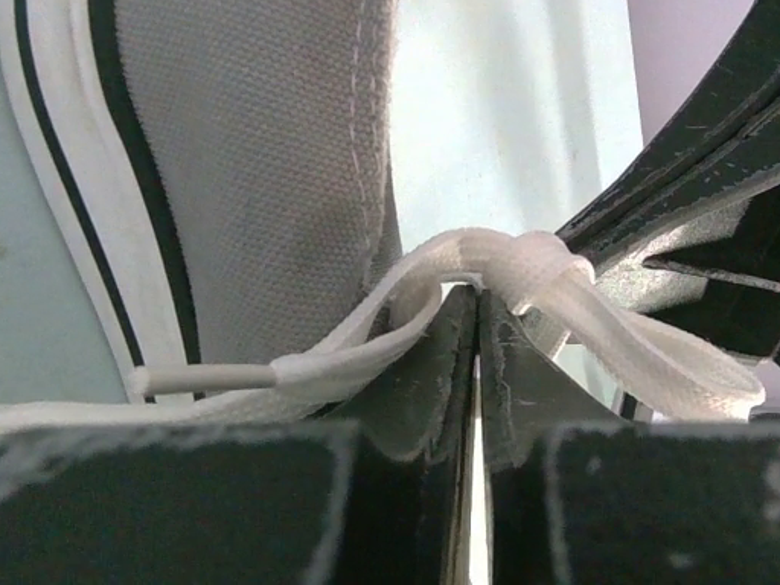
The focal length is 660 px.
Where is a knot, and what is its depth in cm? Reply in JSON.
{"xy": [535, 258], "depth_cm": 11.6}
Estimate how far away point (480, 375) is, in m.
0.098
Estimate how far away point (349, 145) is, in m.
0.093
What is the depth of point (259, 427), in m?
0.034
